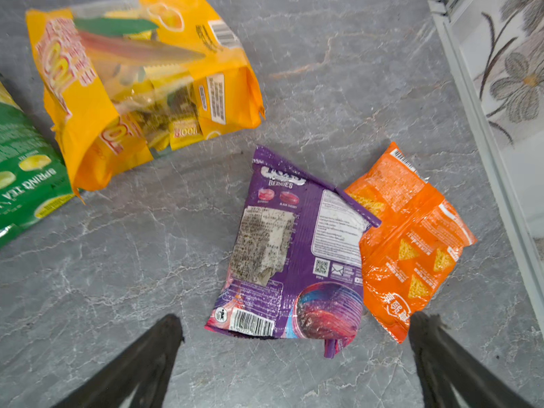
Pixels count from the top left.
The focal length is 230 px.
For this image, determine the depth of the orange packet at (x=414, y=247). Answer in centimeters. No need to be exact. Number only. 22
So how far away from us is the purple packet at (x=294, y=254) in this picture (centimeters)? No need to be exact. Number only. 19
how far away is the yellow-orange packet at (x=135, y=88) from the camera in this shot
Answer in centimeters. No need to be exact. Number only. 15
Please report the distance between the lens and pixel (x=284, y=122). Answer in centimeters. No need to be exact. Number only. 26
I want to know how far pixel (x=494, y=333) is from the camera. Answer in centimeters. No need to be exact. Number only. 22
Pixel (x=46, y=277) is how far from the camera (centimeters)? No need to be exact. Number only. 20
